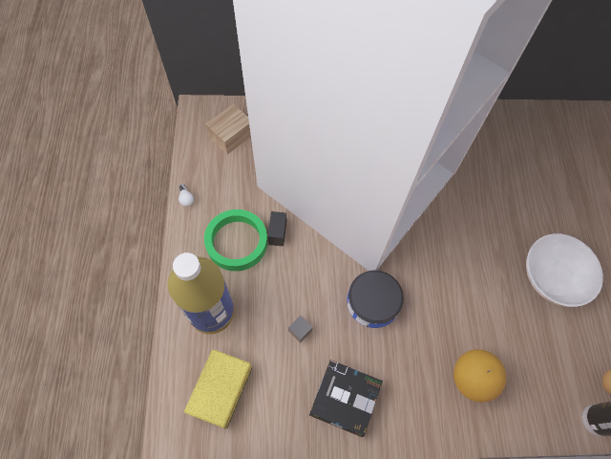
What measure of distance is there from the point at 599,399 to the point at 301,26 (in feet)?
2.252

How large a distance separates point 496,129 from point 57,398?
1417 mm

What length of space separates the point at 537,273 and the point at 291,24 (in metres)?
0.584

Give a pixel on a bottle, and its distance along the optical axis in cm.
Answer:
(200, 293), 63.7 cm

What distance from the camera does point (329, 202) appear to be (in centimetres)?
73.3

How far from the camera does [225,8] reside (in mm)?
780

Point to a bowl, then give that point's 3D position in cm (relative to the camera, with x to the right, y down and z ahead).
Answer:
[564,271], at (43.2, 6.9, 82.8)

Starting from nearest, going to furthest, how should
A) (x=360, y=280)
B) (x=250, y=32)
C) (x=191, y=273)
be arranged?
(x=250, y=32) < (x=191, y=273) < (x=360, y=280)

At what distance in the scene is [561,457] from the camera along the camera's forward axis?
0.703 meters

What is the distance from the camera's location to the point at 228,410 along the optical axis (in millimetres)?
701

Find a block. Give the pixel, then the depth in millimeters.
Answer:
[300,329], 759 millimeters

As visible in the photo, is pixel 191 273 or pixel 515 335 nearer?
pixel 191 273

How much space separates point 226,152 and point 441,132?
42.3 centimetres

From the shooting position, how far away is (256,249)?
81.2cm

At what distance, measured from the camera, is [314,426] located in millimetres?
728

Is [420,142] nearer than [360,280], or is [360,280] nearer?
[420,142]

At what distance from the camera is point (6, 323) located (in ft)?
5.355

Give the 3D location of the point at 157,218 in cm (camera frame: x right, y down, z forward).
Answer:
(-51.0, -3.8, 179.0)

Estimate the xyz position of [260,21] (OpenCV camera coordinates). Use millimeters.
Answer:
(-46, -212, 524)

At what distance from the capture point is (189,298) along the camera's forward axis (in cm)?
63.9
